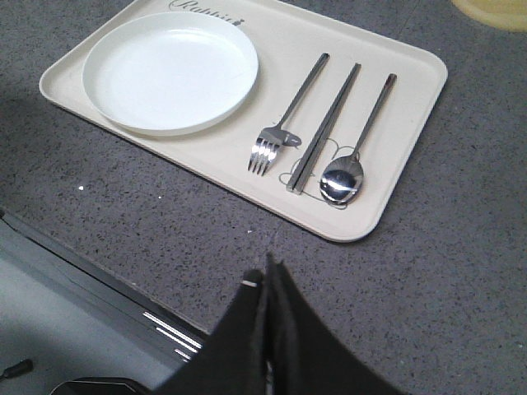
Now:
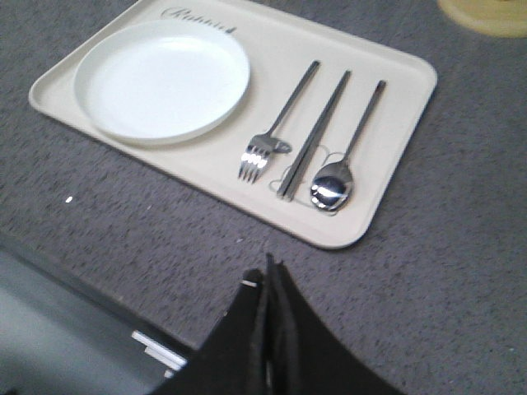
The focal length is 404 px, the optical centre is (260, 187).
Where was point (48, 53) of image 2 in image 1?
[57, 43]
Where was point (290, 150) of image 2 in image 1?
[299, 143]
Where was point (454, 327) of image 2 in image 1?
[463, 321]
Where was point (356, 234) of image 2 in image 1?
[367, 227]
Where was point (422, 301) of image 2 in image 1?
[431, 295]
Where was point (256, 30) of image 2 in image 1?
[266, 22]
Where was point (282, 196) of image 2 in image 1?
[292, 189]
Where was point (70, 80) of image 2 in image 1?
[79, 71]
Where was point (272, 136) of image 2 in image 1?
[282, 129]
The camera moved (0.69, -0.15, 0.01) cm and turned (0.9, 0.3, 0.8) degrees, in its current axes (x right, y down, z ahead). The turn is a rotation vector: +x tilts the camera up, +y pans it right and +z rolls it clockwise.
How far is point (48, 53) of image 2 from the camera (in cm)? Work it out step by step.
Same point in image 1: (57, 43)
Lens distortion: small
Corrected for the turn = (57, 43) rotated by (-0.9, -0.3, -0.8) degrees = (54, 53)
Disparity in x = 54 - 48 = 6 px, too small to triangulate
Depth by eye: about 48.4 cm
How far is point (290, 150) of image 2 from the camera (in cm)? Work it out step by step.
Same point in image 1: (299, 143)
Lens distortion: small
Corrected for the turn = (299, 143) rotated by (-0.9, -0.3, -0.8) degrees = (296, 149)
Disparity in x = 296 - 290 = 6 px, too small to triangulate
Depth by eye: about 40.2 cm
